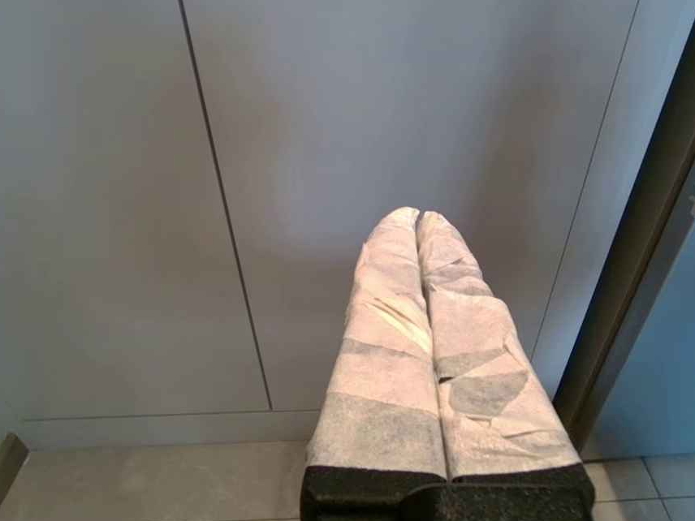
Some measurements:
What's the depth to the cabinet doors at pixel (92, 162)? Reply in plain English. Answer: About 0.621 metres from the camera.
How much distance separates the camera from pixel (53, 90)? Reply in plain English. Answer: I'd estimate 0.561 metres.
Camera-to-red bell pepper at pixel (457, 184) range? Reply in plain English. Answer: I don't see any red bell pepper in this image.
Can you measure pixel (293, 234) to pixel (280, 236)? Reply in plain English. Answer: It's about 0.018 metres.
